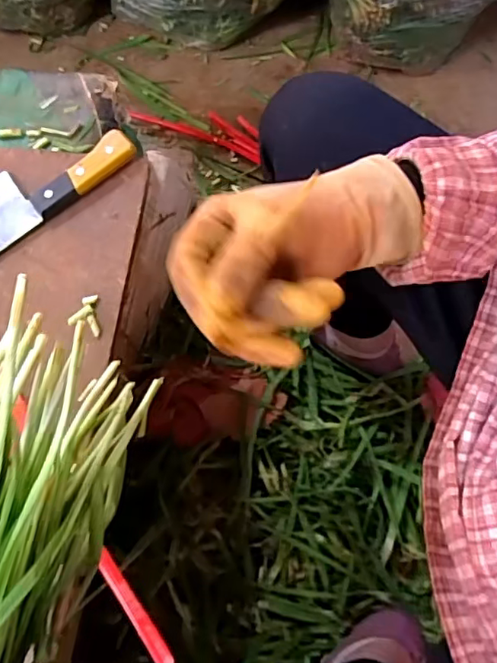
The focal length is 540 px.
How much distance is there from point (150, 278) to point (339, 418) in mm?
288

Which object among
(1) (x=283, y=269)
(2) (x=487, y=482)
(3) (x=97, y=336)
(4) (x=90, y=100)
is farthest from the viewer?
(4) (x=90, y=100)

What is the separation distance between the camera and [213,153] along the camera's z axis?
2.897 feet

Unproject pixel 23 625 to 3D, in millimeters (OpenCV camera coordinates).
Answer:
(-105, 129, 311)

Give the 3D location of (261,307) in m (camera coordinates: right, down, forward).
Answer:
(0.007, -0.016, 0.271)

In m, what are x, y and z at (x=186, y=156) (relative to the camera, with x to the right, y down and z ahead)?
(-0.106, -0.308, 0.886)

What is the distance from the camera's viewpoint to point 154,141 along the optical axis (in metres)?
0.898

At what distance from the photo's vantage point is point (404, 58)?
82.2 cm

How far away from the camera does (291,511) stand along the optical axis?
68.5cm

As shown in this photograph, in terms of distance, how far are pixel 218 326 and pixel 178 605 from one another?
1.703 ft

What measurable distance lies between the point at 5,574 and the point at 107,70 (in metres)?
0.873

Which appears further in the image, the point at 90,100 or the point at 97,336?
the point at 90,100

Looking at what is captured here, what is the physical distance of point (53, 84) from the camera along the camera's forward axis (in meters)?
0.506

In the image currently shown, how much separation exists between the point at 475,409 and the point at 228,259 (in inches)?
8.57

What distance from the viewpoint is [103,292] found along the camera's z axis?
1.492 ft

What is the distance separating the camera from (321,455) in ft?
2.321

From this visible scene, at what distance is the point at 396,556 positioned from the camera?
2.408 feet

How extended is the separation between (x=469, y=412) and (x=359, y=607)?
1.434 ft

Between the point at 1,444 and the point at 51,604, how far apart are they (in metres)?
0.086

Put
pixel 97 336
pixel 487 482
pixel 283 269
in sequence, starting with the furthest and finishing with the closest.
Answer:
1. pixel 97 336
2. pixel 487 482
3. pixel 283 269

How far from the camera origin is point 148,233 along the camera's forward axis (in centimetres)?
66.2

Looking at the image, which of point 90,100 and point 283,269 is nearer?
point 283,269
